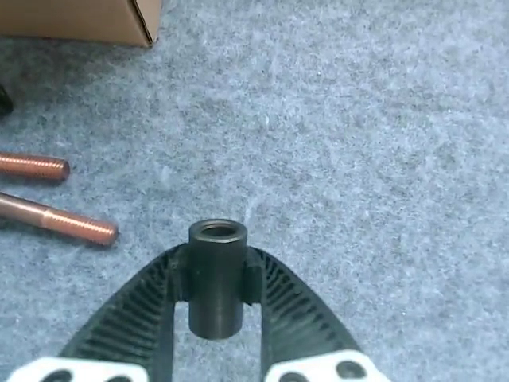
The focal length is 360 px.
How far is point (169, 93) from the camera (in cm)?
17.6
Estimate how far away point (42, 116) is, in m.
0.175
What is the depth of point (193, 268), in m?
0.116
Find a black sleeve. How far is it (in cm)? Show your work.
Location: (216, 305)
Opposite edges: (212, 339), (218, 219)
Apparent span = √((218 - 212)² + (339 - 219)²) = 120 px
Actual span ≈ 4.0 cm
Depth = focal length · actual span / apparent span = 360 · 4.0 / 120 = 12.0 cm
